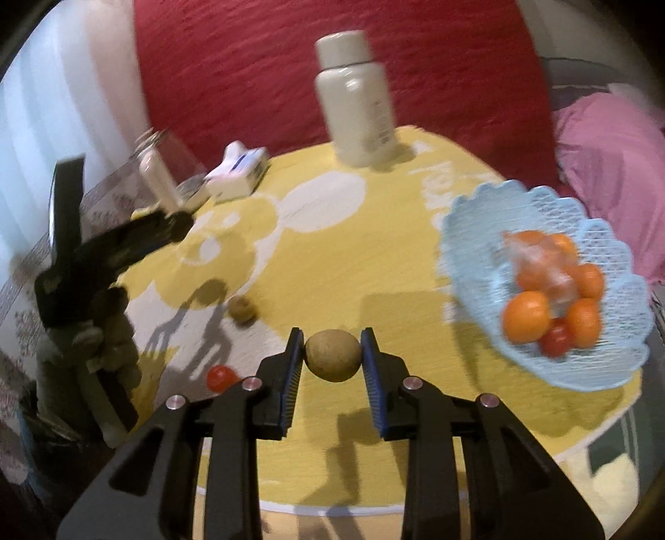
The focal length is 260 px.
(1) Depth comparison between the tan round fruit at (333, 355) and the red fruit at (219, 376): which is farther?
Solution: the red fruit
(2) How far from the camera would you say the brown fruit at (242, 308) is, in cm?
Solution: 22.9 cm
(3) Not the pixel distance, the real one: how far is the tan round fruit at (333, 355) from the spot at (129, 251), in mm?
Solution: 159 mm
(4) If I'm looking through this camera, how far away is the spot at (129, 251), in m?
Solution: 0.143 m
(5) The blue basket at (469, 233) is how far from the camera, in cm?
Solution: 19.6 cm
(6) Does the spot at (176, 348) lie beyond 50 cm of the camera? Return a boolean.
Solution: false
